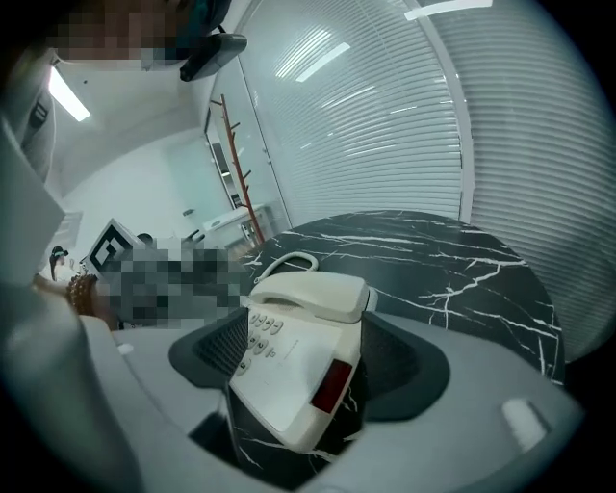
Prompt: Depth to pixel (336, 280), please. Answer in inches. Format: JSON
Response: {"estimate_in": 6.0}

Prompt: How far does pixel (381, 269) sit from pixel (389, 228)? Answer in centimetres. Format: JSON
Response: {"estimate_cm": 18.8}

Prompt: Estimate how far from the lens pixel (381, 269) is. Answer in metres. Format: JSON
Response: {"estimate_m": 0.266}

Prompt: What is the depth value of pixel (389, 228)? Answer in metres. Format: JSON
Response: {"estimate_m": 0.396}

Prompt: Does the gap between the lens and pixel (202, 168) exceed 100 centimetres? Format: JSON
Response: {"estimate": true}

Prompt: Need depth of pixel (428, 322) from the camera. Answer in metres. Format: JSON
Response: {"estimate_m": 0.145}

